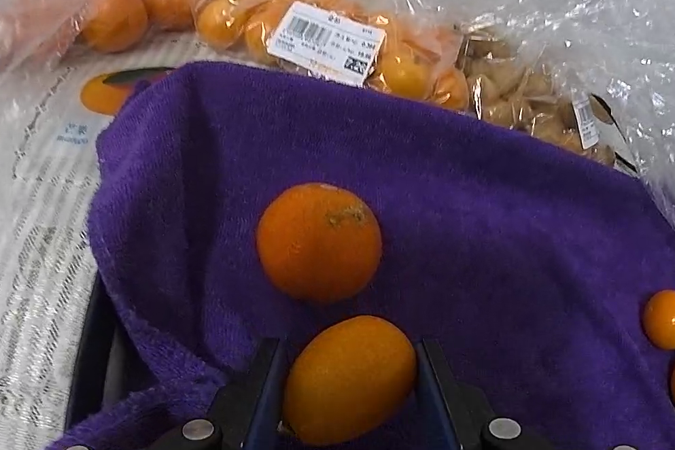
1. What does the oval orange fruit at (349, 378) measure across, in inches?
Looks like 1.7 in.
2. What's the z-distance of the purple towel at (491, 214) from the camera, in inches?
7.8 in or so.
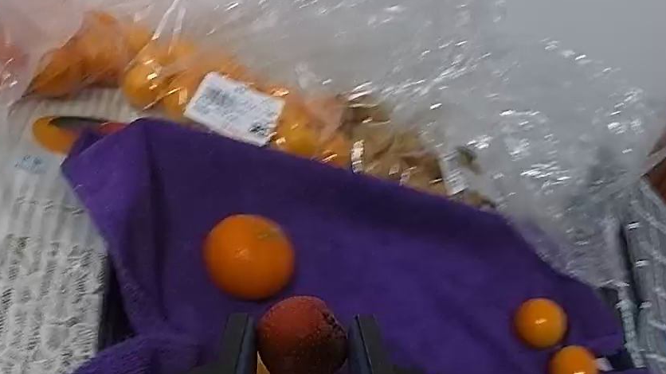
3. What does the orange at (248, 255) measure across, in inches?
Looks like 1.6 in.
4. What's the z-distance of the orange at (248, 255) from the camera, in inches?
8.3 in or so.
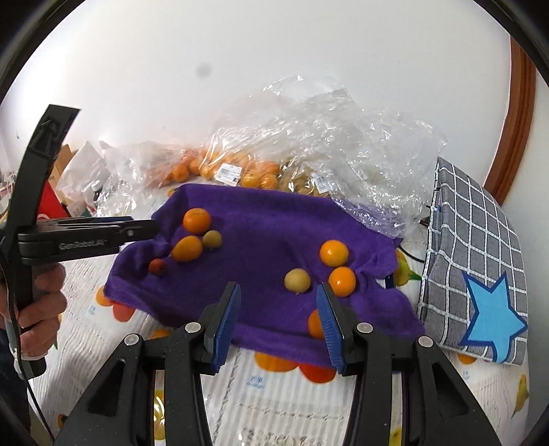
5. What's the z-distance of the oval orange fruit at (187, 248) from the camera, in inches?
9.7 in or so.
